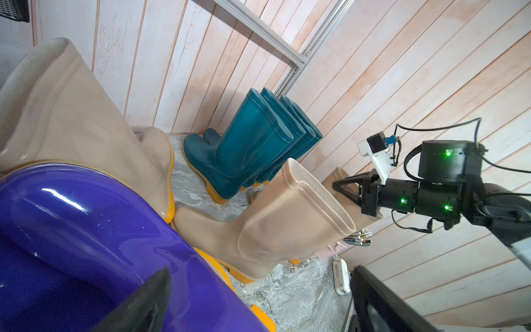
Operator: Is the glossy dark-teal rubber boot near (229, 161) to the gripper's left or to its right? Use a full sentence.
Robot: To reach the glossy dark-teal rubber boot near (229, 161), the hand has to go left.
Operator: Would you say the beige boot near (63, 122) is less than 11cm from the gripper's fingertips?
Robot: No
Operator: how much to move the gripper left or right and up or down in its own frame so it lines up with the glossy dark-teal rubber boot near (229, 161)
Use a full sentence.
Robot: In the end effector's frame, pointing the fingers straight at the glossy dark-teal rubber boot near (229, 161) calls for a shift of 80mm left and 112mm down.
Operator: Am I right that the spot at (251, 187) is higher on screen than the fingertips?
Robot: Yes.
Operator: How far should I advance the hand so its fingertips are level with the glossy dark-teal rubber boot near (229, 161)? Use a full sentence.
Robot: Only counting the approach direction, the glossy dark-teal rubber boot near (229, 161) is forward of the fingertip plane by 374mm.
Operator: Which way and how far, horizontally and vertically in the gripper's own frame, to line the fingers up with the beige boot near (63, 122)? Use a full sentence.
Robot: To center the beige boot near (63, 122) on the tool axis, the gripper moves 188mm left and 46mm up.
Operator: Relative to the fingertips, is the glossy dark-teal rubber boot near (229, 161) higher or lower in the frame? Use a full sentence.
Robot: The glossy dark-teal rubber boot near (229, 161) is higher in the frame.
